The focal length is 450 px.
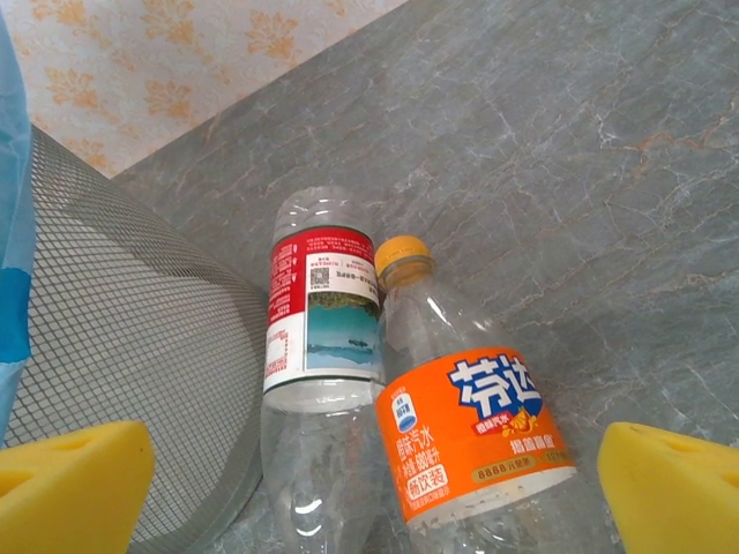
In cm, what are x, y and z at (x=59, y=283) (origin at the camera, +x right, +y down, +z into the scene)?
(-12.6, 0.4, 18.0)

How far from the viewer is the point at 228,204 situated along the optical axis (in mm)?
416

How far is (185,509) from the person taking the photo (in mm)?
220

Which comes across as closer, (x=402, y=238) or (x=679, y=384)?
(x=679, y=384)

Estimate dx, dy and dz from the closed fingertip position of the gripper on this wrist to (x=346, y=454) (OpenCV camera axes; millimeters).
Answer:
(-14, 58, 138)

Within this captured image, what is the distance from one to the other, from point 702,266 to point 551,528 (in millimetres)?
137

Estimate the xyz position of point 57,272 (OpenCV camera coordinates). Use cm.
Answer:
(-12.8, 0.0, 18.0)

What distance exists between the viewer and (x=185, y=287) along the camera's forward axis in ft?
0.80

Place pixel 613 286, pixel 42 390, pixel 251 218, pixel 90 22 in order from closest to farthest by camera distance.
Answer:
pixel 42 390, pixel 613 286, pixel 251 218, pixel 90 22

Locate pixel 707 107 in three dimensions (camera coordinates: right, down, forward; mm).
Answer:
(179, -89, 240)

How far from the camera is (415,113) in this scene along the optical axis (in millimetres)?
348

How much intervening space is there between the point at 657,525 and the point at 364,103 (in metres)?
0.36

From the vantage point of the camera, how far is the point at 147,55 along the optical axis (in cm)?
45.0

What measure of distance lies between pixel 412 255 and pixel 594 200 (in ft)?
0.35

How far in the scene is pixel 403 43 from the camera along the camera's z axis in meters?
0.40

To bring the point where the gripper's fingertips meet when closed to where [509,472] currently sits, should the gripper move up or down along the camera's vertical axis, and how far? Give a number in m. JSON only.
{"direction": "down", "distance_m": 0.032}

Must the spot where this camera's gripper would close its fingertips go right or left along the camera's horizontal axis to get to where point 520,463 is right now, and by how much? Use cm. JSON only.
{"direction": "right", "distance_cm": 4.9}

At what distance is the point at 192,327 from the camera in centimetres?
23.1

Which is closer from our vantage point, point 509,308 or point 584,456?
point 584,456

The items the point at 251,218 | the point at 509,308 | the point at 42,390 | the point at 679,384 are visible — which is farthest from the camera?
the point at 251,218

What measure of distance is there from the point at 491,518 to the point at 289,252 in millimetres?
168

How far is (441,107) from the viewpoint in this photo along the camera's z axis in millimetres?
336

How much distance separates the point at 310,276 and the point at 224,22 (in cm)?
32.2

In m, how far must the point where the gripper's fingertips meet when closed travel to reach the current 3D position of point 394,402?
0.09

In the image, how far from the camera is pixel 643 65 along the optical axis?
270 millimetres

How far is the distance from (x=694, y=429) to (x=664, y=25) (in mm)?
239

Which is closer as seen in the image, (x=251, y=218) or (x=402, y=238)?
(x=402, y=238)
